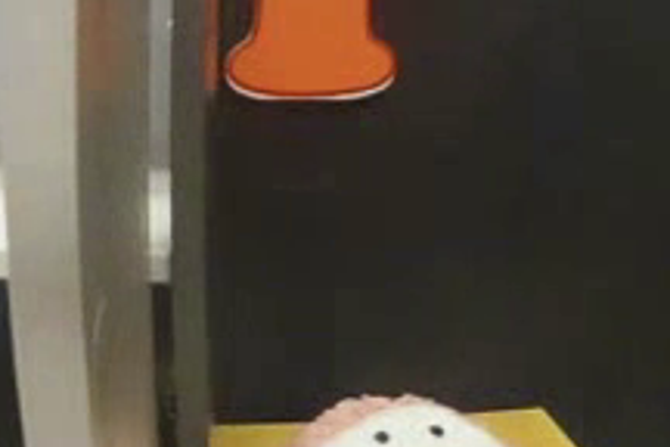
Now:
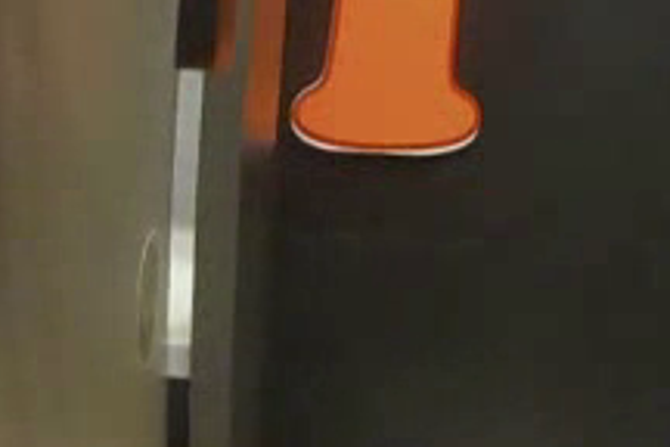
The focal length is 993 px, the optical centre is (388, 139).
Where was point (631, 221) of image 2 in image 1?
[537, 153]
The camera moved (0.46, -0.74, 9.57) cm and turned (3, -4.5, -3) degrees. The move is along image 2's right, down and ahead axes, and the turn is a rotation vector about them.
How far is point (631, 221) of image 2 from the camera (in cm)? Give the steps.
In image 1: (537, 153)
Lens distortion: too large to triangulate
Depth: about 89.4 cm
